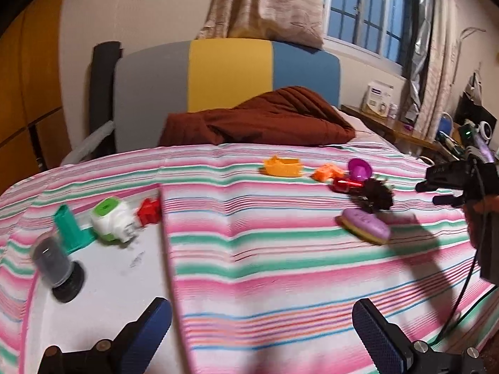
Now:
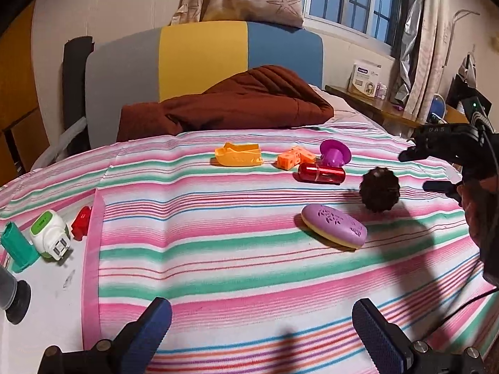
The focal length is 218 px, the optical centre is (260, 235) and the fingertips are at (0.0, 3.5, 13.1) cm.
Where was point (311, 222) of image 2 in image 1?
[349, 222]
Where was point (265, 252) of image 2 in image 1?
[316, 242]
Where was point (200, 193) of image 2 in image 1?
[257, 196]
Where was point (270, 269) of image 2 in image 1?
[323, 254]
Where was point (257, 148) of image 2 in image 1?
[298, 162]
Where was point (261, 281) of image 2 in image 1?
[317, 262]
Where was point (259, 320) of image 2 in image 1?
[320, 289]
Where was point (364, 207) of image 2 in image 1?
[386, 213]
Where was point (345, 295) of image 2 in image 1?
[380, 275]
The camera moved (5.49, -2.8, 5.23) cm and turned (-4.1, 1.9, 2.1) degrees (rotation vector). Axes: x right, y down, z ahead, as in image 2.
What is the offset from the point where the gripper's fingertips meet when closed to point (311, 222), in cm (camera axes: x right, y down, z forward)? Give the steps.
Same point in image 1: (349, 222)
Lens distortion: too large to triangulate
Estimated depth: about 21.8 cm
Right of the camera = (x - centre x) * depth / focal length = (311 - 260) * 21.8 / 218 = 5.1 cm
Down from the camera = (y - centre y) * depth / focal length = (222 - 235) * 21.8 / 218 = -1.3 cm
From the fingertips = (right, down, depth) - fingertips = (5.1, -1.3, 21.8) - (0.0, 3.5, 13.1) = (5.1, -4.8, 8.7) cm
Is that point where the fingertips would close? no
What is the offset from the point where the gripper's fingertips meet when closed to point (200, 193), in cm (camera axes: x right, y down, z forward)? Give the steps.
Same point in image 1: (257, 196)
Lens distortion: small
Corrected for the turn = (257, 196) rotated by (4.1, -1.9, -2.1) degrees = (248, 180)
Disparity in x = 248 - 200 = 48 px
Pixels from centre = 248 - 260 = -12 px
Depth = (focal length * move right - pixels from centre * move ahead) / disparity = (218 * 5.49 - (-12) * 5.23) / 48 = (1196.82 - (-62.76)) / 48 = 1259.58 / 48 = 26.2 cm
Right of the camera: about -7.6 cm
Down from the camera: about -5.2 cm
From the fingertips = (right, down, depth) - fingertips = (-7.6, -5.2, 26.2) - (0.0, 3.5, 13.1) = (-7.6, -8.7, 13.1) cm
Is that point where the fingertips would close? no
